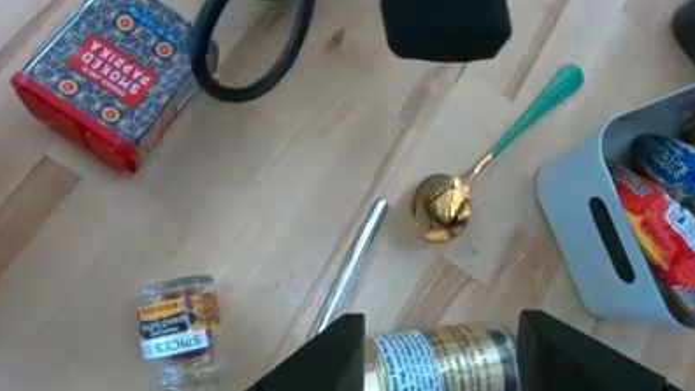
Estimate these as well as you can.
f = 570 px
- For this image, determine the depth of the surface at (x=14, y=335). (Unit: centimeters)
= 30.1
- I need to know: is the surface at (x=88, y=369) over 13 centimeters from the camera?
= yes
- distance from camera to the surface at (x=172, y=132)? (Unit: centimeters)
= 34.4
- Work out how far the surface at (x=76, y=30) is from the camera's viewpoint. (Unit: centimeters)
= 29.8
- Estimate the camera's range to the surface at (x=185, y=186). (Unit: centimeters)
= 33.9
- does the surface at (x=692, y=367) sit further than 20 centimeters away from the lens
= yes
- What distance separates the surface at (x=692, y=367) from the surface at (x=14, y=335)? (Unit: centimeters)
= 44.6
